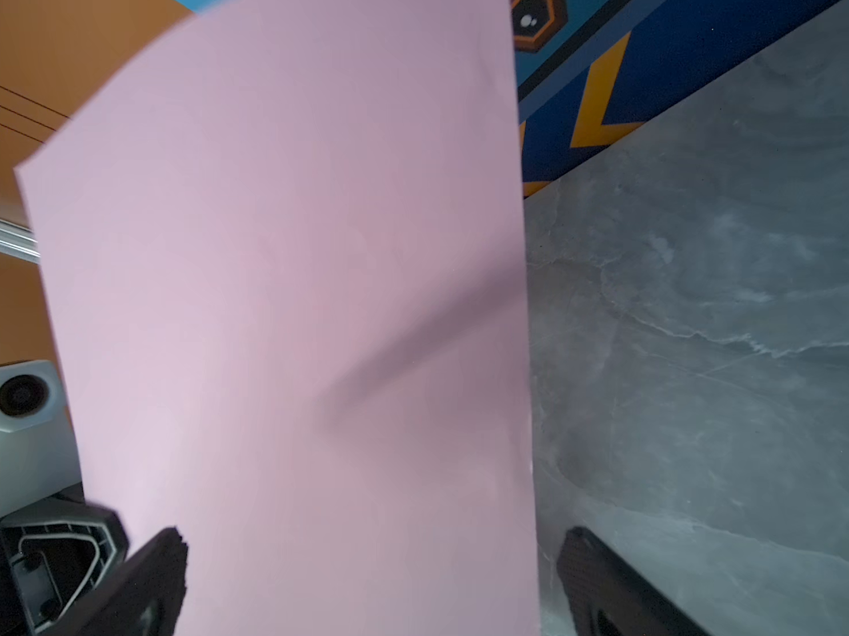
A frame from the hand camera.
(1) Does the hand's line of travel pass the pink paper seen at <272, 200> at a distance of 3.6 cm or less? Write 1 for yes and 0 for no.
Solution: 0
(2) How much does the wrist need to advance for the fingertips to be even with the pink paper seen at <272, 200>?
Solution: 68 mm from the fingertips.
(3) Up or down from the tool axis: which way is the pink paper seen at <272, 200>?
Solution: Go up.
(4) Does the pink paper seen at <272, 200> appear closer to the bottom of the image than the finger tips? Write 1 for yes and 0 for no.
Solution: 0.
